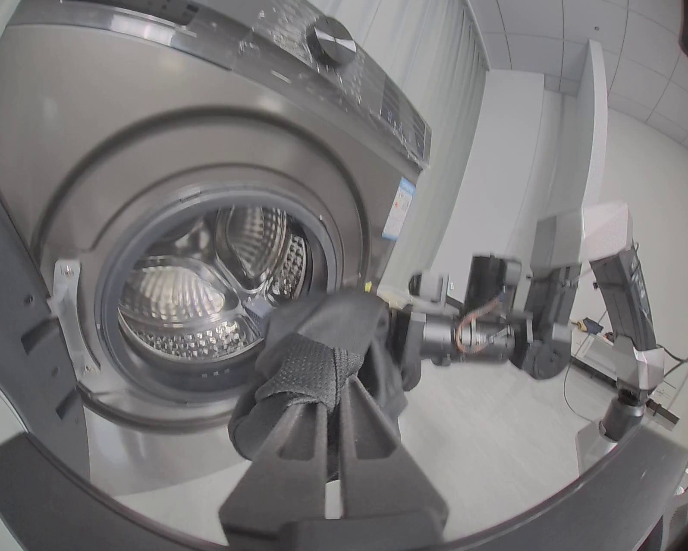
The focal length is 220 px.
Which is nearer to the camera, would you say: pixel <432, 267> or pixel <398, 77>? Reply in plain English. Pixel <398, 77>, it seems.
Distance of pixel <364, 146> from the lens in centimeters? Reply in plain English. Close to 26.8 centimetres.
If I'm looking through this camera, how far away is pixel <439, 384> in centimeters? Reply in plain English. Somewhere near 102.7 centimetres.
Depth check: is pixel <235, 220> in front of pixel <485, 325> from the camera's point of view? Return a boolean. False
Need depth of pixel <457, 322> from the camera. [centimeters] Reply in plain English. Approximately 21.6 centimetres.
